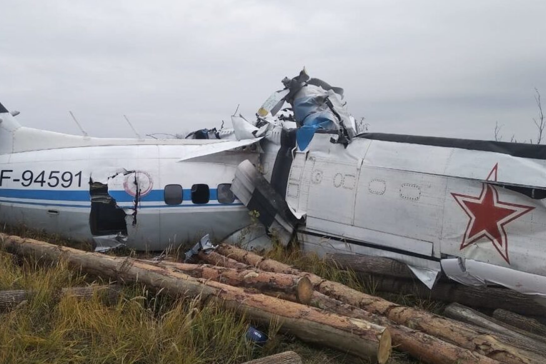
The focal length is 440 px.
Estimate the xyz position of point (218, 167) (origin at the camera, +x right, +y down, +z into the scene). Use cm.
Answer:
(-108, -28, 867)

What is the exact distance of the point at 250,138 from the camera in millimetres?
9228

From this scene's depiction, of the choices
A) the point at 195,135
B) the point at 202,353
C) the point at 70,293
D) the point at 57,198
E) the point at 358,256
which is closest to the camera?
the point at 202,353

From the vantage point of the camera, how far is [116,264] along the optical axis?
5.74m

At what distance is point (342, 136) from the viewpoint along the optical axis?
7.45 metres

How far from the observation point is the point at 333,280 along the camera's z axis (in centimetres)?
666

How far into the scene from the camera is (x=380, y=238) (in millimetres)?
6719

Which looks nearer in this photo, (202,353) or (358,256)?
(202,353)

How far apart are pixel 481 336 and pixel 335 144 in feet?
12.4

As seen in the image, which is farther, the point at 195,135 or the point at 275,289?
the point at 195,135

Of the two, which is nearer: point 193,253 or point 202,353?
point 202,353

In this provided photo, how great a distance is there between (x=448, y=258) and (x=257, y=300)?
2.90 m

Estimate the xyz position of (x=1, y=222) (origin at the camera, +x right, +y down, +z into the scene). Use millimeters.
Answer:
(-5415, 804, 8485)

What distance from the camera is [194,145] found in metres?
9.22

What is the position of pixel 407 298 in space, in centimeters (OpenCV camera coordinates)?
(198, 172, 653)

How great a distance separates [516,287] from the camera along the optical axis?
5.56 metres

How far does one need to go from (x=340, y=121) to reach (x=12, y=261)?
232 inches

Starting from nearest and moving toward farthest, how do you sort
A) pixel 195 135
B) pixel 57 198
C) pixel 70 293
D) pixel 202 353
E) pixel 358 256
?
pixel 202 353, pixel 70 293, pixel 358 256, pixel 57 198, pixel 195 135

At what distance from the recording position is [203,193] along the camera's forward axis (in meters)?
8.37

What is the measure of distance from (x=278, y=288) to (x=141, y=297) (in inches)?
63.6

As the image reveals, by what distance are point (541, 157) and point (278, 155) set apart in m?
4.28

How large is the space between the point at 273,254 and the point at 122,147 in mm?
3825

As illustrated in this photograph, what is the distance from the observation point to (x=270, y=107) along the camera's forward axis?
8728mm
